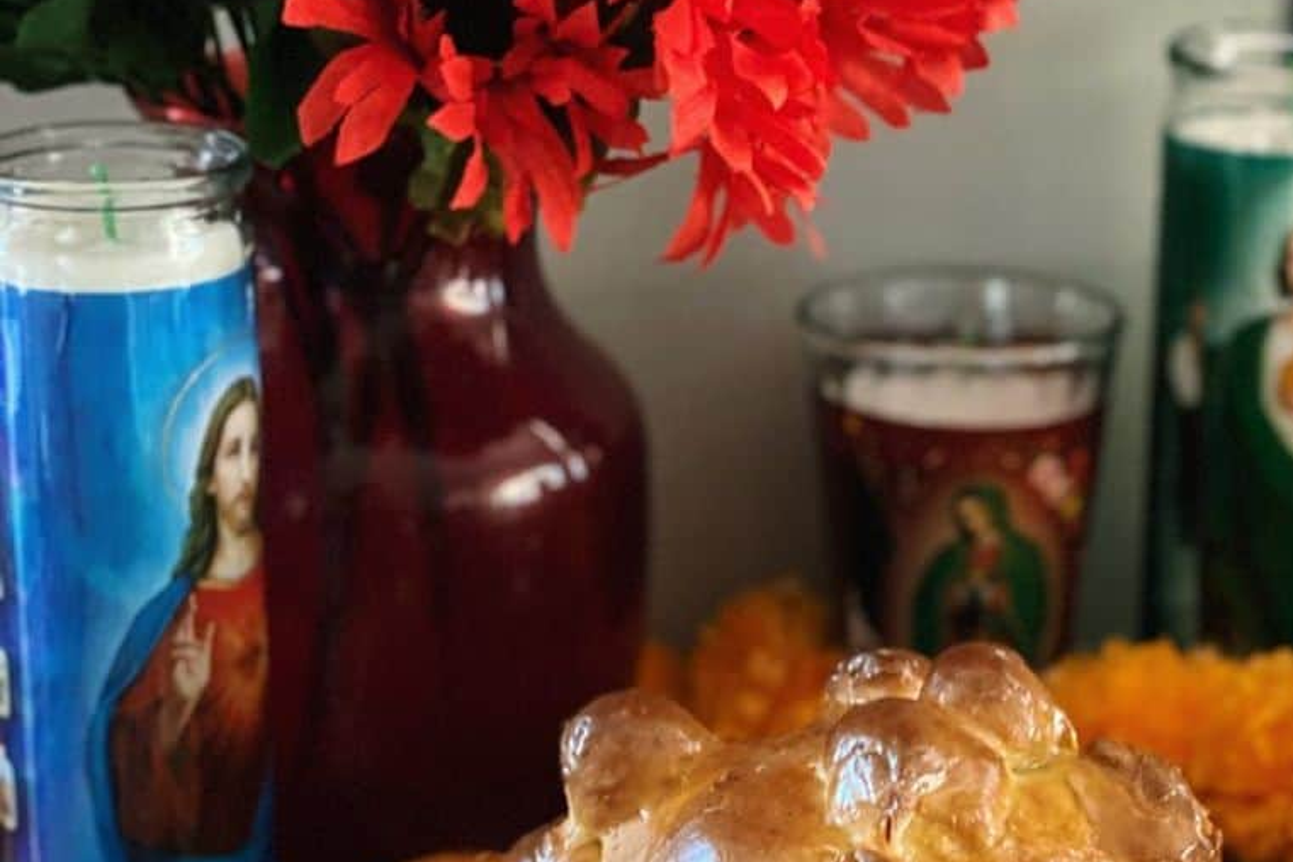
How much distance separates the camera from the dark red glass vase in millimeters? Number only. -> 959
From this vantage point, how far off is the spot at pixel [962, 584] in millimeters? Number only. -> 1065
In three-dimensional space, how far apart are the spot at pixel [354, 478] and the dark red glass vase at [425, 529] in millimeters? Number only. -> 20
